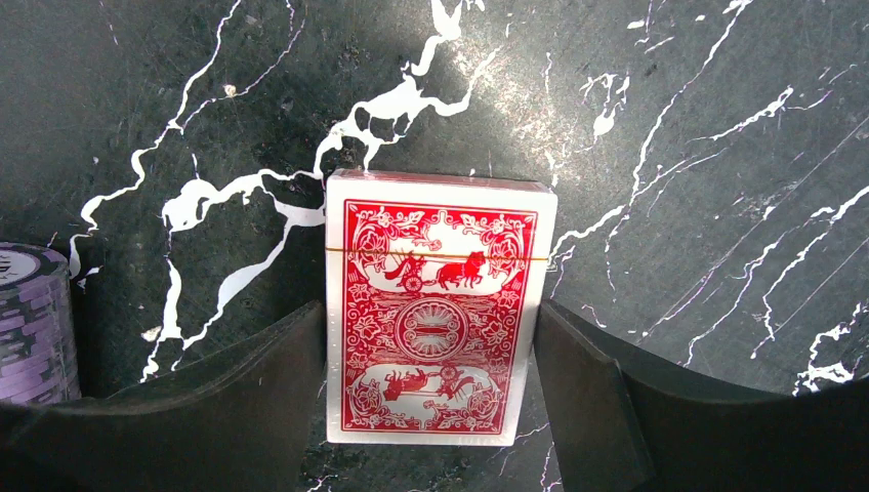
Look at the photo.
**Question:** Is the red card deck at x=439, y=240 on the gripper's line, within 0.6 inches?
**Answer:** nope

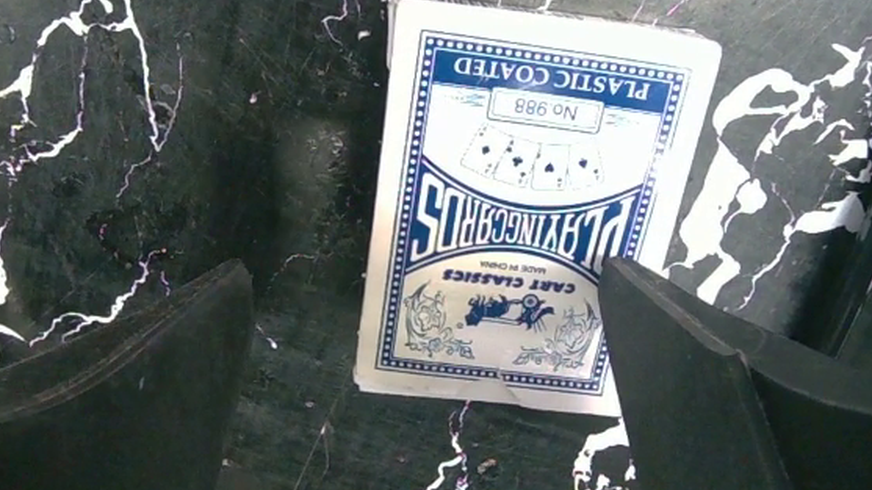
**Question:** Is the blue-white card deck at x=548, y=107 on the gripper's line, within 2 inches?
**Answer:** yep

